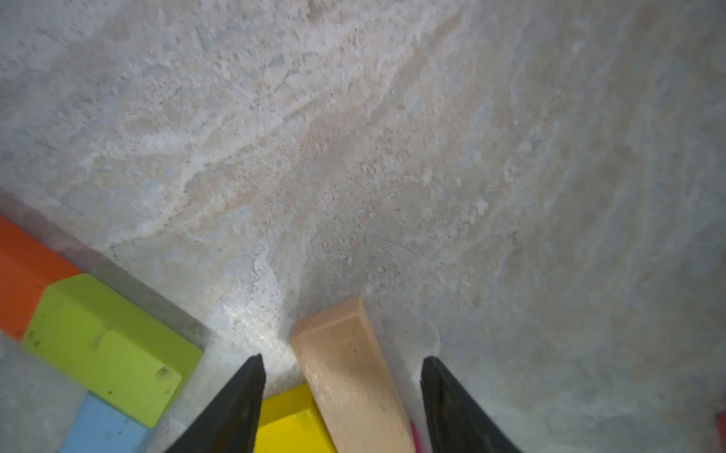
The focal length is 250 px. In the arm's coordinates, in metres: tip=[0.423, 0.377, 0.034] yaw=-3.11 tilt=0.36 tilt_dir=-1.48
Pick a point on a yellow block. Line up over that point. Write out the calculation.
Yellow block: pixel (291, 424)
Where the gripper would land: (349, 365)
Error right in the image: about -0.023 m
Error up in the image: about -0.026 m
Image right, in the arm's axes = (cos(yaw), sin(yaw)) = (cos(-3.11), sin(-3.11)) = (-1.000, -0.032)
Image up, in the arm's axes = (-sin(yaw), cos(yaw)) = (0.032, -1.000)
Move = error right * image right + error up * image up = -0.023 * (-1.000, -0.032) + (-0.026) * (0.032, -1.000) = (0.022, 0.027) m
Target = tip + move = (0.423, 0.377) + (0.022, 0.027) = (0.445, 0.404) m
Distance to move = sqrt(0.022^2 + 0.027^2) = 0.035 m
Lined up already (within 0.02 m)? 0.035 >= 0.02, so no
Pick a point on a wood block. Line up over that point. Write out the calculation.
Wood block: pixel (349, 372)
Where the gripper would land: (349, 365)
Error right in the image: about 0.000 m
Error up in the image: about -0.003 m
Image right, in the arm's axes = (cos(yaw), sin(yaw)) = (cos(-3.11), sin(-3.11)) = (-1.000, -0.032)
Image up, in the arm's axes = (-sin(yaw), cos(yaw)) = (0.032, -1.000)
Move = error right * image right + error up * image up = 0.000 * (-1.000, -0.032) + (-0.003) * (0.032, -1.000) = (0.000, 0.003) m
Target = tip + move = (0.423, 0.377) + (0.000, 0.003) = (0.423, 0.380) m
Distance to move = sqrt(0.000^2 + 0.003^2) = 0.003 m
Lined up already (within 0.02 m)? 0.003 < 0.02, so yes
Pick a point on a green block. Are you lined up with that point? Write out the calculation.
Green block: pixel (105, 345)
Where the gripper would land: (349, 365)
Error right in the image: about -0.097 m
Error up in the image: about 0.005 m
Image right, in the arm's axes = (cos(yaw), sin(yaw)) = (cos(-3.11), sin(-3.11)) = (-1.000, -0.032)
Image up, in the arm's axes = (-sin(yaw), cos(yaw)) = (0.032, -1.000)
Move = error right * image right + error up * image up = -0.097 * (-1.000, -0.032) + 0.005 * (0.032, -1.000) = (0.097, -0.002) m
Target = tip + move = (0.423, 0.377) + (0.097, -0.002) = (0.520, 0.375) m
Distance to move = sqrt(0.097^2 + (-0.002)^2) = 0.097 m
Lined up (within 0.02 m)? 0.097 >= 0.02, so no
